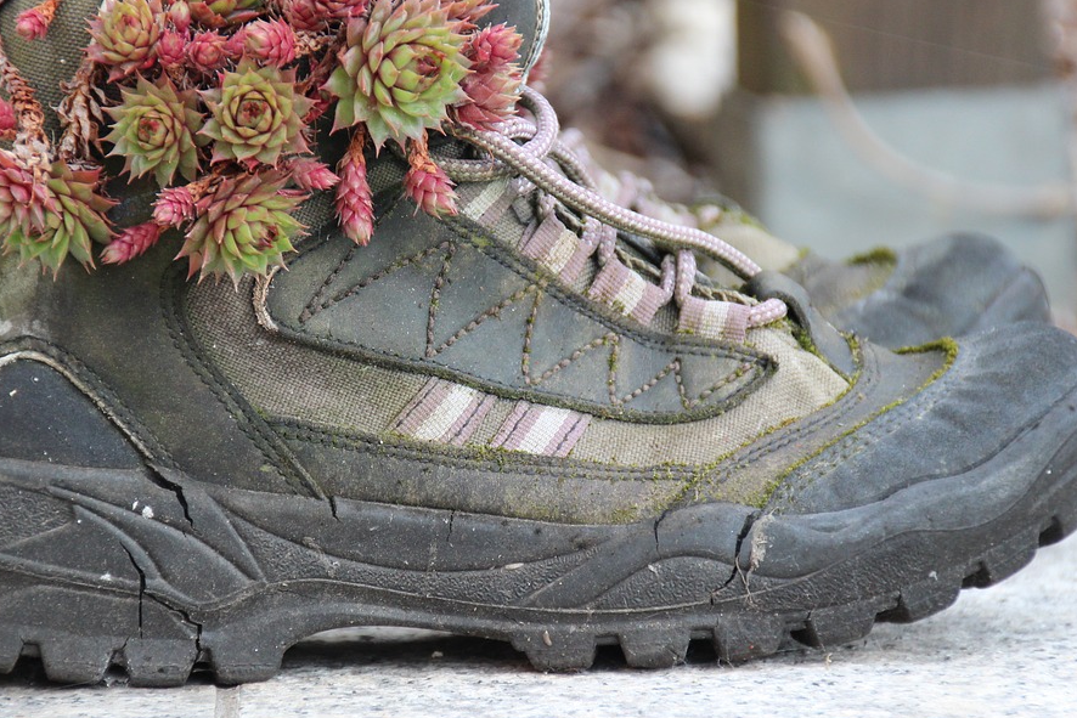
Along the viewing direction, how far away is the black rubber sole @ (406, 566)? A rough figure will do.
around 51 cm

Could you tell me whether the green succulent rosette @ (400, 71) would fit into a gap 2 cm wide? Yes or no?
no

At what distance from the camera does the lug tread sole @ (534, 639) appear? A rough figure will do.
around 52 cm

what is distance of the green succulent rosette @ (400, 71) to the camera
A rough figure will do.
around 48 cm

